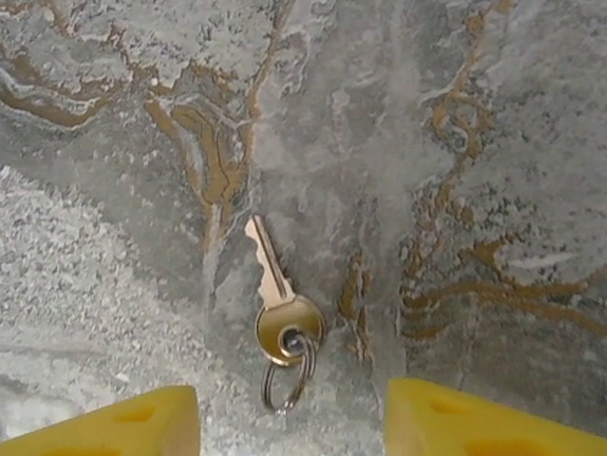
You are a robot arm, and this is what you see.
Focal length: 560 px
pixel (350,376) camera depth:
11.3 cm
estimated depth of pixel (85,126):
12.7 cm
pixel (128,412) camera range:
8.1 cm
